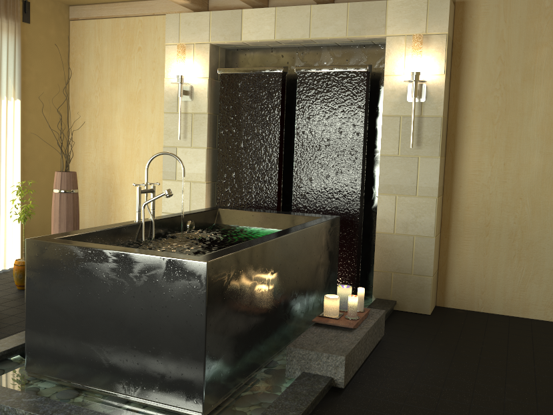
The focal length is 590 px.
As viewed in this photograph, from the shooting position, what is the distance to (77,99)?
6172 millimetres

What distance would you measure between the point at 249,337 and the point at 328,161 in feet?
6.98

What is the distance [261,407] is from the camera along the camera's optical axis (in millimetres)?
2872

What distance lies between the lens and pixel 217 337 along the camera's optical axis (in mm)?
2775

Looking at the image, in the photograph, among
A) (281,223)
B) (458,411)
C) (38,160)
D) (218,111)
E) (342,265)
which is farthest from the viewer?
(38,160)

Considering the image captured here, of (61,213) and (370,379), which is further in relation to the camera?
(61,213)

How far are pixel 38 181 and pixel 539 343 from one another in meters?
4.72

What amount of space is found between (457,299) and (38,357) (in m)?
3.28

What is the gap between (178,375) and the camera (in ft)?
8.97

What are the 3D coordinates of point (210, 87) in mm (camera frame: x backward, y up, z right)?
(-5254, 1075, -590)

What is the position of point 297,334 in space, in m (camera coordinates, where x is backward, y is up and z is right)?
(-3.84, -0.82, 0.13)

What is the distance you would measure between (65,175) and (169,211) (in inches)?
38.4

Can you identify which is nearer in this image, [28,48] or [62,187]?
[62,187]

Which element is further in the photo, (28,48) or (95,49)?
(95,49)

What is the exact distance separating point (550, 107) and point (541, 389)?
2.23 metres

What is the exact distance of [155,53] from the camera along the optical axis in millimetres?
5770

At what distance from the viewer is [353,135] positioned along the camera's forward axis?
4.78 metres

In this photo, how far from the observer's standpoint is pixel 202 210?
4.61 m

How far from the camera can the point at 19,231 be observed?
18.6 feet

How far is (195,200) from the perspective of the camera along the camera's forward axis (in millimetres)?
5363

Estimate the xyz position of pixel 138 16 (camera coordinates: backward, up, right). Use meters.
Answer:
(-5.84, 1.91, -1.38)

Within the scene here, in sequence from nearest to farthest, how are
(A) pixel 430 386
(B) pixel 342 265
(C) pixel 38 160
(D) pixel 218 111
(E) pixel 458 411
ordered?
(E) pixel 458 411 < (A) pixel 430 386 < (B) pixel 342 265 < (D) pixel 218 111 < (C) pixel 38 160

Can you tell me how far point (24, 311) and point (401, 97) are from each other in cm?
326
